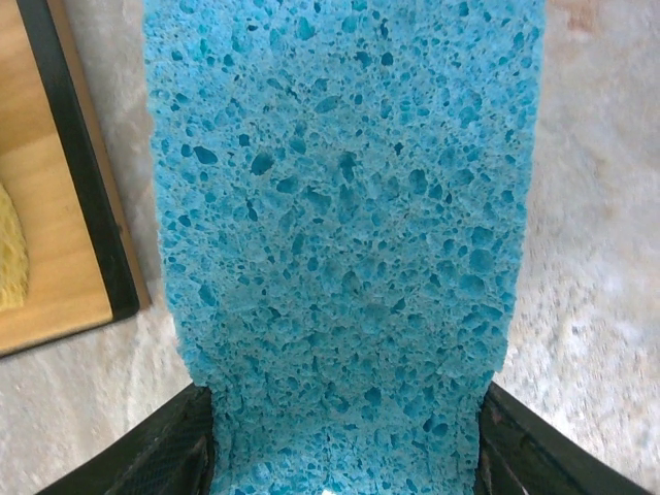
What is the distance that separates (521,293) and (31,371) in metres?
0.211

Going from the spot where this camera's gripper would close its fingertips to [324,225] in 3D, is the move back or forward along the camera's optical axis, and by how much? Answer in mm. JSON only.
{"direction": "back", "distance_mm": 18}

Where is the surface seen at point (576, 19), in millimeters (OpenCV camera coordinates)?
(81, -77, 133)

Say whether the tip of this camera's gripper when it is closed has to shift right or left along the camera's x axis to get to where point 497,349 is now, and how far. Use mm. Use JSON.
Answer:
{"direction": "right", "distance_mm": 31}

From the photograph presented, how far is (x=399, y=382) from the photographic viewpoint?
0.268ft

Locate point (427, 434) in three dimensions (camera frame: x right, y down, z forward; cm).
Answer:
(2.0, 3.9, 8.4)

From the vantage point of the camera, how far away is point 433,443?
0.084 meters

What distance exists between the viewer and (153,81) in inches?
2.94

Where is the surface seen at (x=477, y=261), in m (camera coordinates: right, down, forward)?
(0.027, 0.003, 0.077)

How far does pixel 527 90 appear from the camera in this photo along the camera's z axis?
71 millimetres

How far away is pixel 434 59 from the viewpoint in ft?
0.235

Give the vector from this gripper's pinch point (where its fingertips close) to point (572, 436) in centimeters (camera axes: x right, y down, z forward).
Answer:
(8.3, 3.2, 4.7)

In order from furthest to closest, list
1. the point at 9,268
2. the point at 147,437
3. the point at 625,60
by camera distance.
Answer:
the point at 9,268 → the point at 625,60 → the point at 147,437

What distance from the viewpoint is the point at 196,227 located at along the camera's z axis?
0.078m

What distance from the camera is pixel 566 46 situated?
0.441ft

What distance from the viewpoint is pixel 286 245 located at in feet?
0.256

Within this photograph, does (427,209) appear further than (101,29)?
No

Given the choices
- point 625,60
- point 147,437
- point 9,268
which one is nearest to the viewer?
point 147,437

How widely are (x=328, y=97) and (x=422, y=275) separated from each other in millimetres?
37

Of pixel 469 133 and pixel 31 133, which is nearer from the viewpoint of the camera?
pixel 469 133

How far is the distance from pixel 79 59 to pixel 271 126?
14.3cm

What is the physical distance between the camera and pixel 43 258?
16.1cm

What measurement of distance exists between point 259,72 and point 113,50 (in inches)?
5.06

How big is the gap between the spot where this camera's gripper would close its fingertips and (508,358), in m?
0.078

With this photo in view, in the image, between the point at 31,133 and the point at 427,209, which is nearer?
the point at 427,209

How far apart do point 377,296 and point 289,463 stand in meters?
0.044

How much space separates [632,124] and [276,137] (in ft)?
0.412
